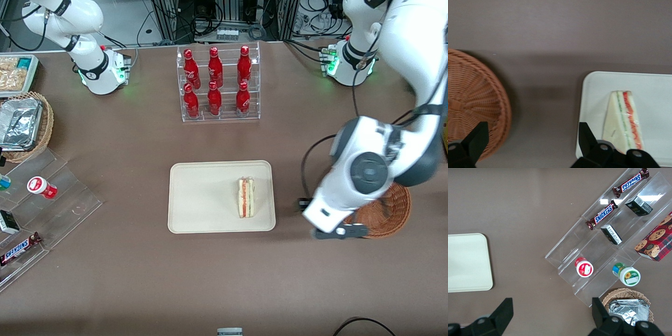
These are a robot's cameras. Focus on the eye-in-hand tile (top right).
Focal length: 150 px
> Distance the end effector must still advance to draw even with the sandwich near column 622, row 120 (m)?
Roughly 0.172 m.
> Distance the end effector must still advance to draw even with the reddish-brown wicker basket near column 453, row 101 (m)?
Roughly 0.223 m.
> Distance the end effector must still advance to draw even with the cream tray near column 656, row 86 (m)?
Roughly 0.221 m.
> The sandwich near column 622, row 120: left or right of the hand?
Right.
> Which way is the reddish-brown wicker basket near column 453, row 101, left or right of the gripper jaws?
Left.
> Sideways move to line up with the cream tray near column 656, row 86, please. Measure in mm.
Right by 291 mm.
